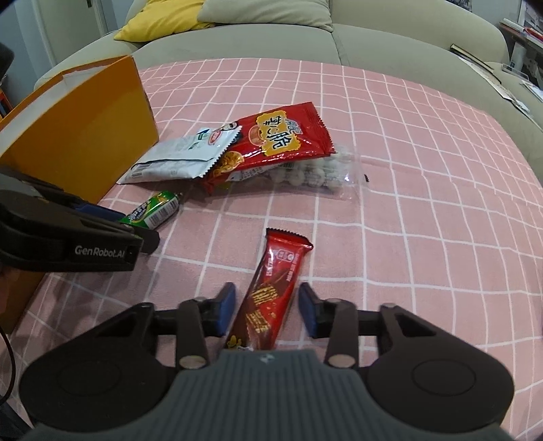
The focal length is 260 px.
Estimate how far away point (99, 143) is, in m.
0.20
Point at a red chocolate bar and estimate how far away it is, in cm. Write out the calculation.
Position in the image: (272, 288)
Endpoints: (249, 286), (290, 300)
Span in pixels = √((290 − 249)² + (300 − 286)²) = 43 px
Real span ≈ 2.4 cm
Depth = focal length × real span ÷ span in pixels = 260 × 2.4 ÷ 43 = 14.5 cm
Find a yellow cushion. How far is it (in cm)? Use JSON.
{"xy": [162, 24], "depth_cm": 62.7}
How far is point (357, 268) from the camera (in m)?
0.17
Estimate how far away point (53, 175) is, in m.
0.16
